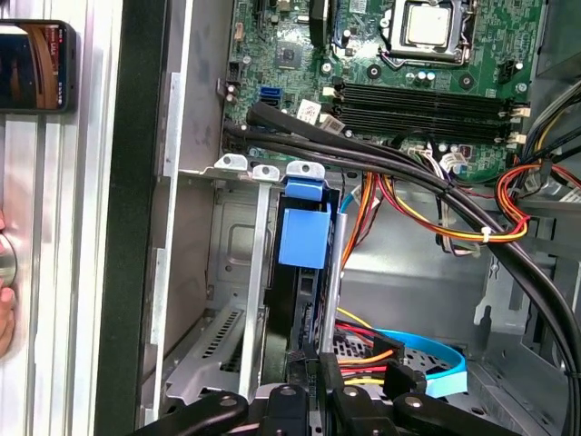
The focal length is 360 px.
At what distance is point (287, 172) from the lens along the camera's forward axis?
163 millimetres

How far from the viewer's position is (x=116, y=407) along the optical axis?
158 millimetres

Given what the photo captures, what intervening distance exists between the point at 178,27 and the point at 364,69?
18.4 centimetres

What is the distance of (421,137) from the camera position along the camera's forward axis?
0.286 metres

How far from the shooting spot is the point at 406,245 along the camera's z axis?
0.319m

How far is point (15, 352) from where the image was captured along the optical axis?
0.348 metres

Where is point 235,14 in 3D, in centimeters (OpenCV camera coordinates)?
(-4.6, -17.3, 29.6)

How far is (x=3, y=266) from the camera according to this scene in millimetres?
344

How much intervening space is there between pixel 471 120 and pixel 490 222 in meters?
0.109

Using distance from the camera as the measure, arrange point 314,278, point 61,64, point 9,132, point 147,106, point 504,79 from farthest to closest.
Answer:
point 9,132 > point 61,64 > point 504,79 > point 314,278 > point 147,106

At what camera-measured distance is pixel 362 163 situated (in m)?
0.232

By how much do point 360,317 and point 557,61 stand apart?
0.844 feet

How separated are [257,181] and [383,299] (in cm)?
20.4

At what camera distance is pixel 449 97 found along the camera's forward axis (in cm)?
28.7

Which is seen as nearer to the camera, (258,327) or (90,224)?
(258,327)

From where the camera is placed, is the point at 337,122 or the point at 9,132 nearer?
the point at 337,122

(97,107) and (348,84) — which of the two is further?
(97,107)

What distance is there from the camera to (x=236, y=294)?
0.327 m

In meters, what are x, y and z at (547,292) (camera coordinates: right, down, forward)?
(0.145, 0.039, 0.200)

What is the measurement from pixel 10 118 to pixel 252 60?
23.6 centimetres

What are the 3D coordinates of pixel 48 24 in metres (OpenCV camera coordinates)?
(-0.210, -0.172, 0.308)

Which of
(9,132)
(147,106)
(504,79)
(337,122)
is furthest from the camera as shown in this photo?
(9,132)

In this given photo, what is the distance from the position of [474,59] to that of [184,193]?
0.824 feet
